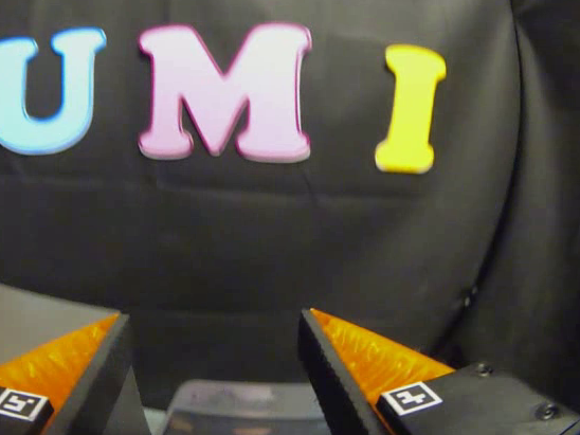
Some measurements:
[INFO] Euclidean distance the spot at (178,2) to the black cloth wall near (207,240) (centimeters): 60.7
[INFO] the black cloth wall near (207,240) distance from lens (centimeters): 76.4
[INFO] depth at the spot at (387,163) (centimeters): 76.8
